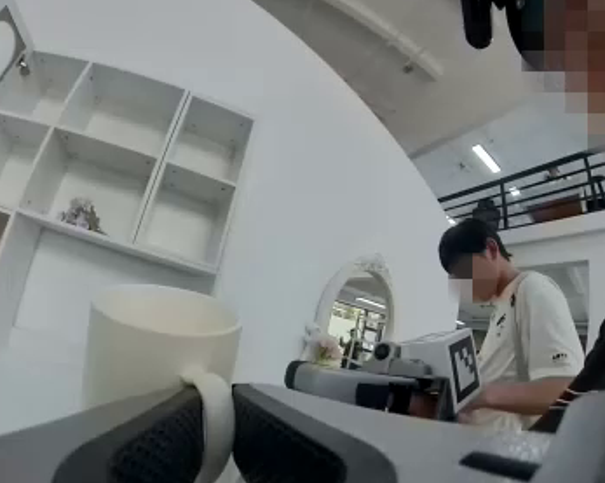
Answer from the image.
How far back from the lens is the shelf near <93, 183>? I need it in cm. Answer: approx. 81.3cm
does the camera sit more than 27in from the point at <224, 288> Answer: yes
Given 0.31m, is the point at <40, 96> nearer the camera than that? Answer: no
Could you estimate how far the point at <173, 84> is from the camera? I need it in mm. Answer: approx. 815mm
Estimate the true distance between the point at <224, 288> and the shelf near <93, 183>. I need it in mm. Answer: approx. 702mm
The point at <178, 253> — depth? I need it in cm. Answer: approx. 95.9cm
